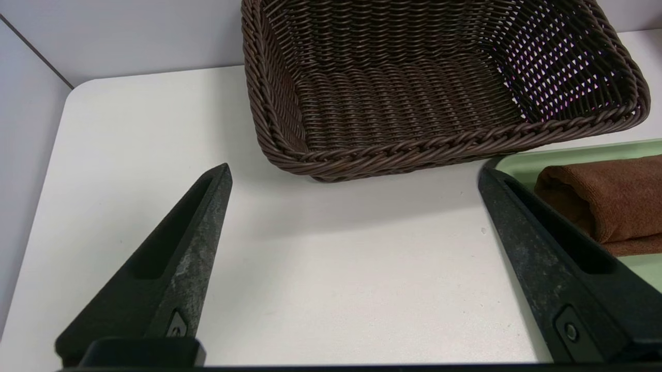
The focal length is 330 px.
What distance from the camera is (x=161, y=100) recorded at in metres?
0.366

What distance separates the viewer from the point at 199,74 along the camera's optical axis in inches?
15.06

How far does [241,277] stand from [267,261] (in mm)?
25

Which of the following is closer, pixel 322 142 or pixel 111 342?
pixel 111 342

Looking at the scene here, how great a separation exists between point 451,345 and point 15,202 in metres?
0.393

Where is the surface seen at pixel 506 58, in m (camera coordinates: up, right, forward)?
(0.141, 0.191, 0.359)

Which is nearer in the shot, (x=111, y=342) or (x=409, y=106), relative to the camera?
(x=111, y=342)

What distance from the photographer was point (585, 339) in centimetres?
7.2

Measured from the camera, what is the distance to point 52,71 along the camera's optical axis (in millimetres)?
357

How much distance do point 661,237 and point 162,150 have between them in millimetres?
451

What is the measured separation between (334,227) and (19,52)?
1.130ft

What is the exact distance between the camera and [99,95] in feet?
1.208

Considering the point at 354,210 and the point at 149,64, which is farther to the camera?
the point at 149,64

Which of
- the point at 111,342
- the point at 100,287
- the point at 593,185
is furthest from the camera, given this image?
the point at 100,287

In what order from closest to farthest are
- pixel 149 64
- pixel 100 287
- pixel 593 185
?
pixel 593 185 → pixel 100 287 → pixel 149 64

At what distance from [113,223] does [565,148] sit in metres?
0.437

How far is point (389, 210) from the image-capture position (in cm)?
31.0

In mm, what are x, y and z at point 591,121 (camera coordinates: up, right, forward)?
(48, 188, 237)

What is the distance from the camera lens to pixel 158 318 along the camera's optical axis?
0.066 metres

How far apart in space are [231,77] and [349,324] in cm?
29.1

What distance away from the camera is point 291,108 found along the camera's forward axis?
1.039ft

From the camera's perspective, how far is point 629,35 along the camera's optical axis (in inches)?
16.39

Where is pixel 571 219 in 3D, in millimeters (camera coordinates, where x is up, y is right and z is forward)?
(-26, 201, 276)
